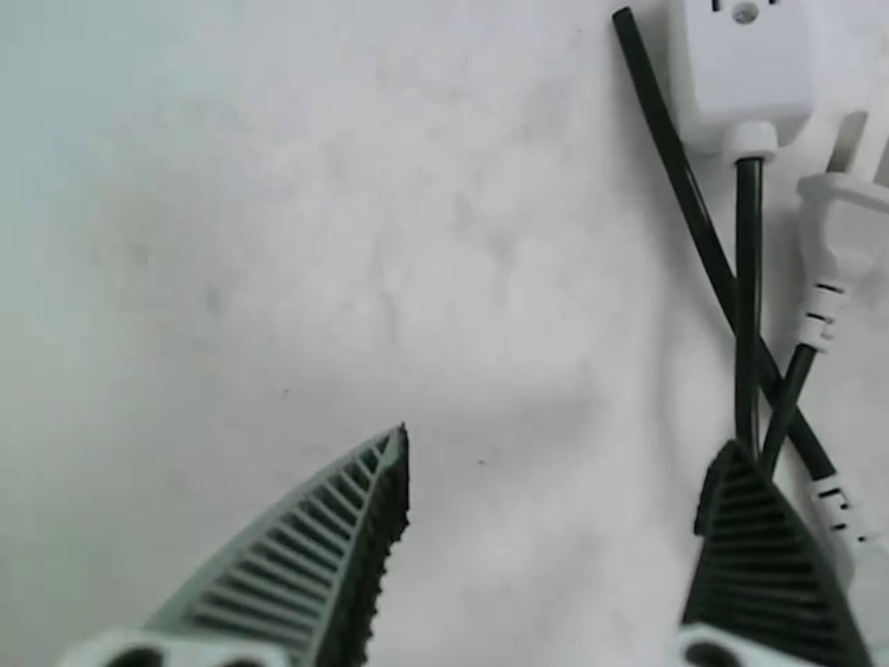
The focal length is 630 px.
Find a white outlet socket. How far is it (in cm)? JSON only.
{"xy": [743, 63], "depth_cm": 12.6}
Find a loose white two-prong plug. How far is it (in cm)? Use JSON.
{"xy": [841, 229], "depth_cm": 13.0}
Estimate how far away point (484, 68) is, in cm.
15.3
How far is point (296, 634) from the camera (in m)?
0.082
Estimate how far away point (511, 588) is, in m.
0.146
